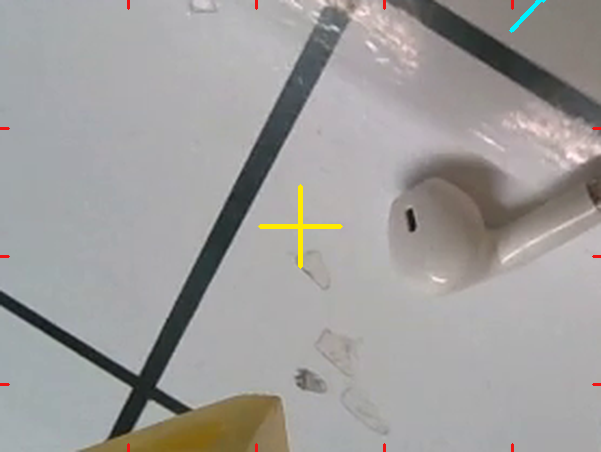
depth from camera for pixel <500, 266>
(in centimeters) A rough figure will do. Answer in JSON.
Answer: {"result_cm": 13}
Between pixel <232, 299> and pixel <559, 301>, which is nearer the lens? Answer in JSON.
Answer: {"result": "pixel <559, 301>"}
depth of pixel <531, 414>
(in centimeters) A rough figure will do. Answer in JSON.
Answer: {"result_cm": 14}
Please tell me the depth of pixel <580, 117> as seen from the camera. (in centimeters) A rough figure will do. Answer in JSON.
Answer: {"result_cm": 11}
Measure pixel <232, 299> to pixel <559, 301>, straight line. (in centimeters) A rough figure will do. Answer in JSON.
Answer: {"result_cm": 6}
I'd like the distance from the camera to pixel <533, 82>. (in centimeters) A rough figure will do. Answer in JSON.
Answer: {"result_cm": 11}
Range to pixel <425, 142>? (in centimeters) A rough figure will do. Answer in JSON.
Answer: {"result_cm": 12}
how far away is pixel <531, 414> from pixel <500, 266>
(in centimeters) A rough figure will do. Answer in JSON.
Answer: {"result_cm": 3}
